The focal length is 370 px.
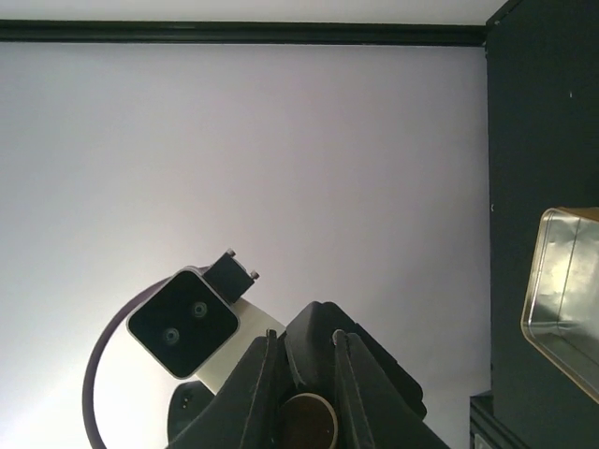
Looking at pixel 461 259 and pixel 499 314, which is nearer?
pixel 499 314

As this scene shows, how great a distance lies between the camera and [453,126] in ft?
2.413

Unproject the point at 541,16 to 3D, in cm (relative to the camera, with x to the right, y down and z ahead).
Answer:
(36.1, -30.8, 53.2)

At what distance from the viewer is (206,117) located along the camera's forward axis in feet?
2.352

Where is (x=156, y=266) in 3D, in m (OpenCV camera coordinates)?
(-0.272, 0.079, 0.716)

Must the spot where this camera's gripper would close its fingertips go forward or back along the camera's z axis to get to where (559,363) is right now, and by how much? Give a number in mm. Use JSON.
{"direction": "forward", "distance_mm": 336}

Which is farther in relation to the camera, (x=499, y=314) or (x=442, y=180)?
(x=442, y=180)

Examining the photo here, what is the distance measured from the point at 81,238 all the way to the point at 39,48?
377mm

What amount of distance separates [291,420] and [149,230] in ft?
2.286

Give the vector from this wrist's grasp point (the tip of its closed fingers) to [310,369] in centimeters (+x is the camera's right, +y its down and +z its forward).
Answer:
(0.1, 0.7, 0.7)

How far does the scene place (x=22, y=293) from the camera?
0.703 m

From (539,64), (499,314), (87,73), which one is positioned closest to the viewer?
(539,64)

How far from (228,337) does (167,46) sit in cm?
69.9

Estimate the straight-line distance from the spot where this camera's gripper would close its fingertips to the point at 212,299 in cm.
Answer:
10.1

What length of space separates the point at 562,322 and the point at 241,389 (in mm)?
567

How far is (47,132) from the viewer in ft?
2.304

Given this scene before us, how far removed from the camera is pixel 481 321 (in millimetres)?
742

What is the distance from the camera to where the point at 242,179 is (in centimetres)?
72.2

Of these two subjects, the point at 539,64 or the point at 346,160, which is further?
the point at 346,160

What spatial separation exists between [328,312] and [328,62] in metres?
0.667

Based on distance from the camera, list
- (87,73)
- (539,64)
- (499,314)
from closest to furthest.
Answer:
(539,64)
(499,314)
(87,73)

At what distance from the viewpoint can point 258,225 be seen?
28.51 inches

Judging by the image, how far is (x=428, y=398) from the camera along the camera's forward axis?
74.1 cm

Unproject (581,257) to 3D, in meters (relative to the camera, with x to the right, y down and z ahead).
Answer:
(0.361, 0.041, 0.457)

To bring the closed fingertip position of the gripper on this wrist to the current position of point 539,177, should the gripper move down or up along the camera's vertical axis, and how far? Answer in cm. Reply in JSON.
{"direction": "up", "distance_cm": 10.5}

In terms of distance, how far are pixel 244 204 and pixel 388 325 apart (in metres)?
0.378

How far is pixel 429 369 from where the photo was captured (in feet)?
2.430
